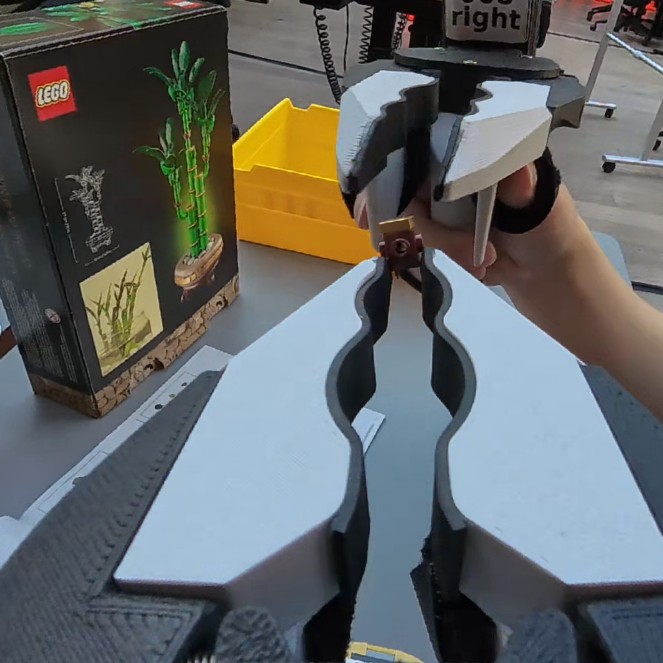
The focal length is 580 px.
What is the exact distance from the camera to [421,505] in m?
0.422

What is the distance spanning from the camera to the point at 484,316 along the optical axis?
10.4 centimetres

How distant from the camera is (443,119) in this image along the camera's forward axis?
22.7 cm

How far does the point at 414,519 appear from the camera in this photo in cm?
41.4

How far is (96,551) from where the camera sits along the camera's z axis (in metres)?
0.074

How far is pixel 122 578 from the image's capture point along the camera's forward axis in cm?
7.0

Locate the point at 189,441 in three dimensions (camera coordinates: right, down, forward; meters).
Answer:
(-0.019, 0.015, 0.087)

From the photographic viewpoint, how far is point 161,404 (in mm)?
484

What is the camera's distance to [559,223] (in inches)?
11.92

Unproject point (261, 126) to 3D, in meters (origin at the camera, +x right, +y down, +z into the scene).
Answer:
(-0.072, -0.243, 0.685)

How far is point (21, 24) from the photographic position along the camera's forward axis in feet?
1.135
